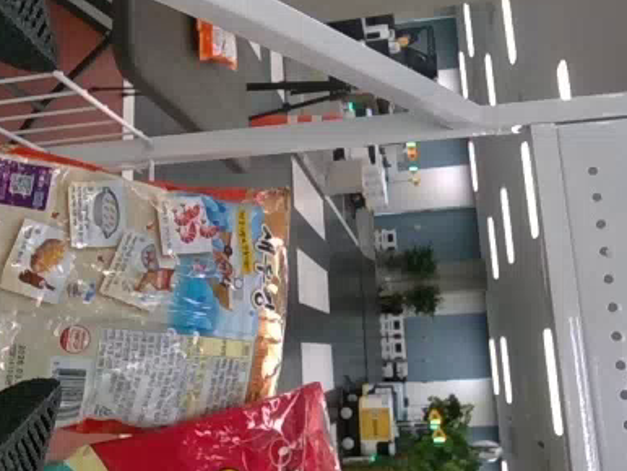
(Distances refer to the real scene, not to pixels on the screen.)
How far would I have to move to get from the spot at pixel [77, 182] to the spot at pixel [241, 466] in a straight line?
7.2 inches

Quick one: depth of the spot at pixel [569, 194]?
15.4 inches

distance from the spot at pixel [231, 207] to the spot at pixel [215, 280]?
1.9 inches

